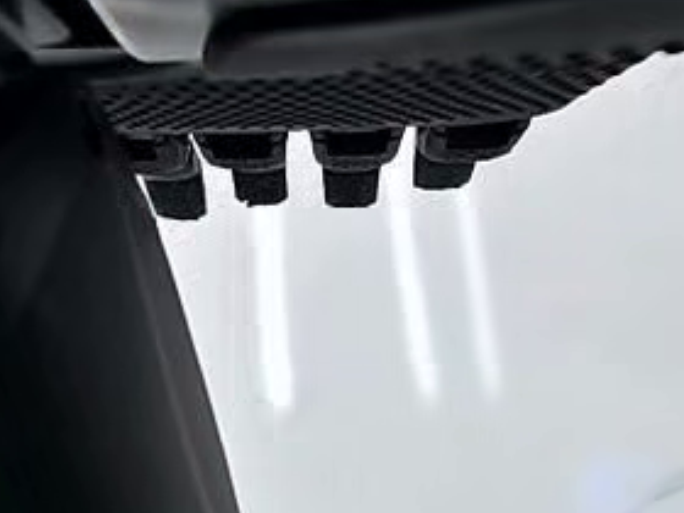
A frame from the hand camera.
[INFO] the surface at (509,96) to the surface at (443,331) dist: 60.4 centimetres
[INFO] the surface at (675,101) to the surface at (392,450) dist: 37.8 centimetres
[INFO] the surface at (548,81) to the surface at (338,106) dist: 2.2 centimetres
[INFO] depth to the surface at (675,101): 61.2 centimetres
[INFO] measured depth of the surface at (338,106): 8.5 centimetres
[INFO] deeper object, the surface at (142,108) vs the surface at (392,450): the surface at (392,450)
